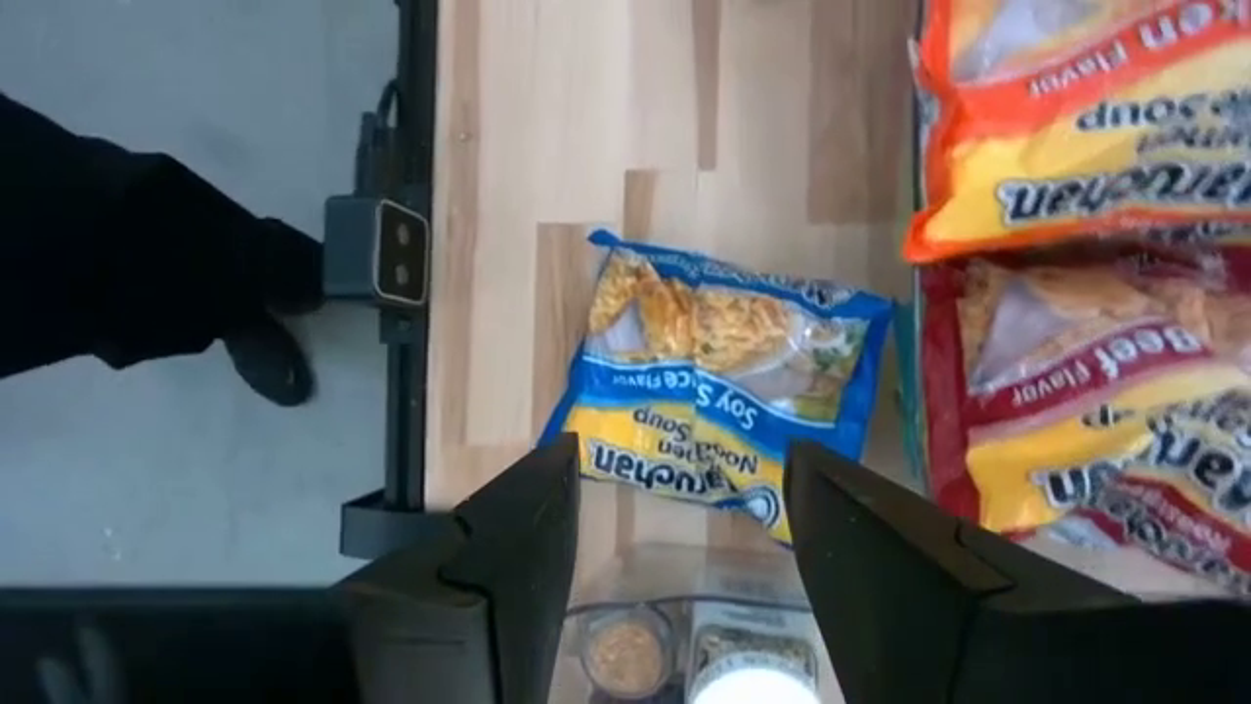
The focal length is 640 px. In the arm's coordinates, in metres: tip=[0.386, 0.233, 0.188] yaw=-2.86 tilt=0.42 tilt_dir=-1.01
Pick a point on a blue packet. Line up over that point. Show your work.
Blue packet: pixel (722, 384)
Going straight down, the gripper lands at: (698, 417)
Error right in the picture ≈ 0.010 m
Error up in the picture ≈ 0.014 m
Picture right, in the arm's axes = (cos(yaw), sin(yaw)) = (cos(-2.86), sin(-2.86)) = (-0.961, -0.278)
Picture up, in the arm's axes = (-sin(yaw), cos(yaw)) = (0.278, -0.961)
Move = error right · picture right + error up · picture up = 0.010 · (-0.961, -0.278) + 0.014 · (0.278, -0.961) = (-0.006, -0.016) m
Target = tip + move = (0.386, 0.233) + (-0.006, -0.016) = (0.380, 0.217) m
Distance to move = √((-0.006)² + (-0.016)²) = 0.017 m
Already lined up (within 0.02 m)? 0.017 < 0.02, so yes
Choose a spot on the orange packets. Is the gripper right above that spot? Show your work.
Orange packets: pixel (1095, 167)
Going straight down, the gripper lands at: (698, 417)
Error right in the picture ≈ 0.113 m
Error up in the picture ≈ 0.074 m
Picture right, in the arm's axes = (cos(yaw), sin(yaw)) = (cos(-2.86), sin(-2.86)) = (-0.961, -0.278)
Picture up, in the arm's axes = (-sin(yaw), cos(yaw)) = (0.278, -0.961)
Move = error right · picture right + error up · picture up = 0.113 · (-0.961, -0.278) + 0.074 · (0.278, -0.961) = (-0.088, -0.103) m
Target = tip + move = (0.386, 0.233) + (-0.088, -0.103) = (0.298, 0.130) m
Distance to move = √((-0.088)² + (-0.103)²) = 0.135 m
Lined up (within 0.02 m)? 0.135 ≥ 0.02, so no
